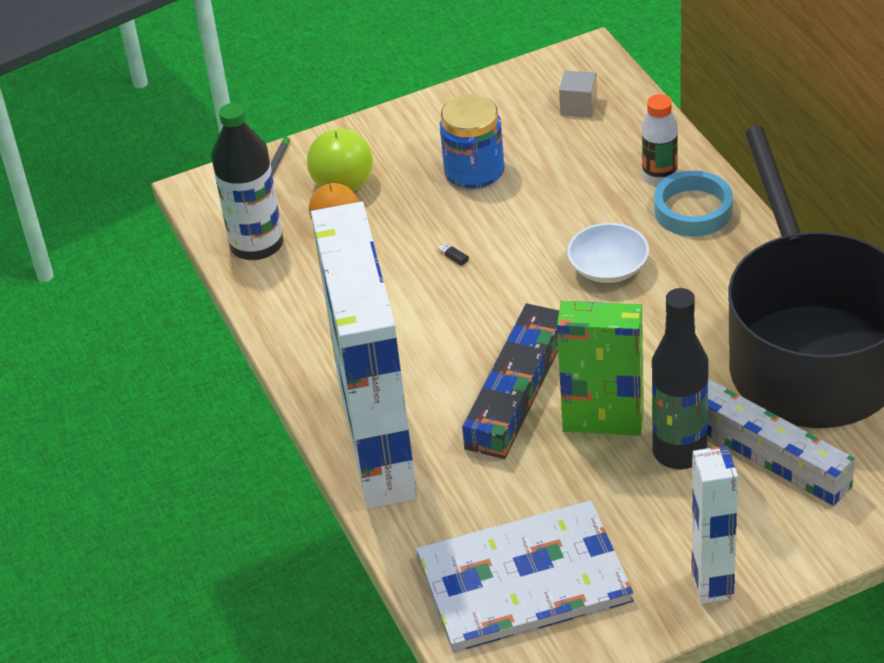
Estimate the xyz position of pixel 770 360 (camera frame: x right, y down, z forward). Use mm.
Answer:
(356, 31, 2246)

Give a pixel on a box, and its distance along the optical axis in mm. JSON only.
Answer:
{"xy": [778, 445], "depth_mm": 2216}

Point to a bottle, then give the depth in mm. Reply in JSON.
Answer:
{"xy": [246, 188], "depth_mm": 2484}

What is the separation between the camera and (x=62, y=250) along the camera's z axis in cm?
359.3

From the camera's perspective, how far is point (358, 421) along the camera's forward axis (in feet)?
7.096

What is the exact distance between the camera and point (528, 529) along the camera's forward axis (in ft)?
7.225

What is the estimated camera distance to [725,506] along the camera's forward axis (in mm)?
2030

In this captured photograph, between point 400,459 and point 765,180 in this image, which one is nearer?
point 400,459

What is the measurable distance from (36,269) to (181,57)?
2.102 ft

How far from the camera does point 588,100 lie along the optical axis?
2.694m

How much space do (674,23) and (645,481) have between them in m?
1.836

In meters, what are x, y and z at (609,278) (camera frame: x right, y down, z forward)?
(0.198, -0.063, 2.452)

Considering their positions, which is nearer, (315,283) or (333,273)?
(333,273)

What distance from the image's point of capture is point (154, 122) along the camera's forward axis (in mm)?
3830

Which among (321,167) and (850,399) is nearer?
(850,399)

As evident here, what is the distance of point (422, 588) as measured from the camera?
2.176 metres

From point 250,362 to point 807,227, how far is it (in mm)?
806

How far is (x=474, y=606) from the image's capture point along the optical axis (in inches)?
84.01

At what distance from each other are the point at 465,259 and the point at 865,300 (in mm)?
483
